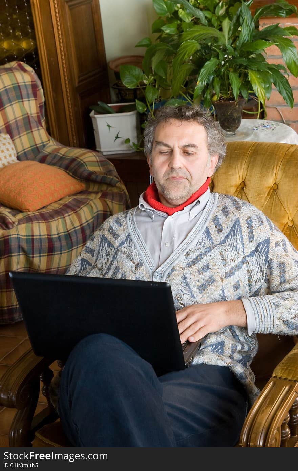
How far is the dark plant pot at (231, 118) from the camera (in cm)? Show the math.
Endpoints: (229, 100), (229, 133)
Actual size ≈ 14.8 cm
Apparent size = 133 - 100 = 33 px
Focal length ≈ 550 px
Distance = focal length × actual size / apparent size = 550 × 14.8 / 33 = 246.7 cm
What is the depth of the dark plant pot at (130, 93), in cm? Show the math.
Endpoints: (111, 87), (144, 88)
Actual size ≈ 22.5 cm
Apparent size = √((144 - 111)² + (88 - 87)²) = 33 px
Distance = focal length × actual size / apparent size = 550 × 22.5 / 33 = 375.0 cm
